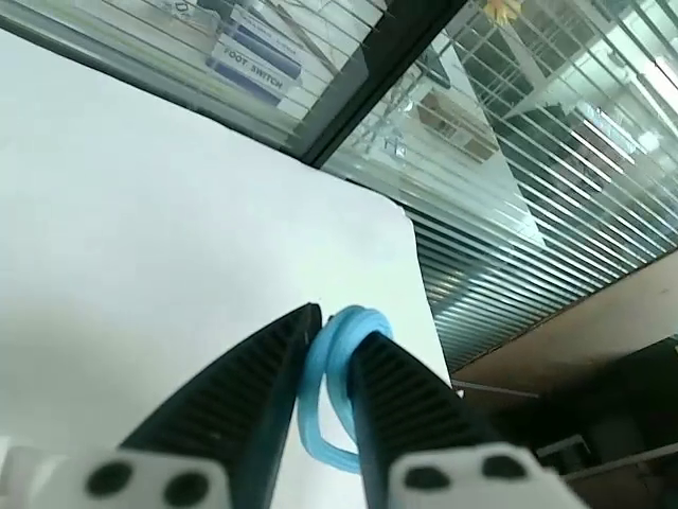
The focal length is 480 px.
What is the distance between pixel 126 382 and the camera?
1.267 ft

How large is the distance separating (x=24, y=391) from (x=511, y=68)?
26.72 inches

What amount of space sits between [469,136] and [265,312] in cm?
45.9

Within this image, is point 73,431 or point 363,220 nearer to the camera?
point 73,431

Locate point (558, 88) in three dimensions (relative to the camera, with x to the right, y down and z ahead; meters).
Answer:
(0.314, -0.249, 0.719)

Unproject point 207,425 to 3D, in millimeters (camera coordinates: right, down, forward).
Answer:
(-26, 31, 88)

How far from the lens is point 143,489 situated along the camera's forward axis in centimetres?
7.1

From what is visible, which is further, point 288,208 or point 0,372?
point 288,208

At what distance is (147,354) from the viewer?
0.410 meters

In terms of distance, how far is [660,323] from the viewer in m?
1.305

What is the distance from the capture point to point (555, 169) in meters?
0.859

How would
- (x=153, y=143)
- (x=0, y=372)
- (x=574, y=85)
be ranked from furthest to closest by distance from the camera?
(x=574, y=85) → (x=153, y=143) → (x=0, y=372)

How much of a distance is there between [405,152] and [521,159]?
0.215 metres

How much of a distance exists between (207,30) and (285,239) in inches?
10.66

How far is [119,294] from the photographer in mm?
420

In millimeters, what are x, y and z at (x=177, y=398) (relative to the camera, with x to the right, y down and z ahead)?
(-34, 28, 95)

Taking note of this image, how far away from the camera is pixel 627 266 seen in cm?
113.5

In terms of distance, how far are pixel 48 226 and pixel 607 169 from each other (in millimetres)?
873

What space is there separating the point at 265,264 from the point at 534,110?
1.613ft

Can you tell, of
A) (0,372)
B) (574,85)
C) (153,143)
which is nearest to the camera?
(0,372)

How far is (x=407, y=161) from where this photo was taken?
2.609ft

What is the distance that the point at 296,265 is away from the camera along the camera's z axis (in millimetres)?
591

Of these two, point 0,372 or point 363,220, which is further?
point 363,220
